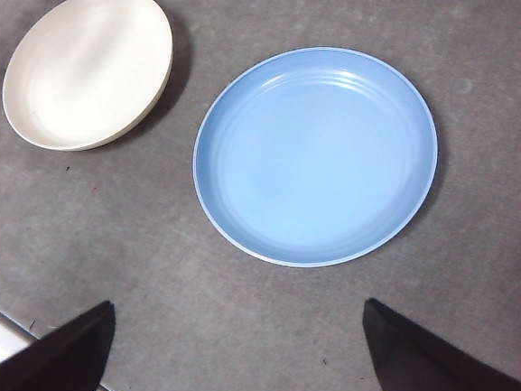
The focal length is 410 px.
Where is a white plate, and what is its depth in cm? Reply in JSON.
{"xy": [87, 72], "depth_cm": 44.7}
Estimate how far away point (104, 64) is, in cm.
44.4
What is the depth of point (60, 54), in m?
0.465
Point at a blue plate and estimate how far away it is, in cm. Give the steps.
Location: (314, 153)
Edge pixels: (192, 157), (437, 157)
Span in pixels = 437 − 192 = 245 px
Actual span ≈ 20.0 cm
Distance from the camera = focal length × actual span / span in pixels = 410 × 20.0 / 245 = 33.5 cm
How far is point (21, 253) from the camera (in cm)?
40.7
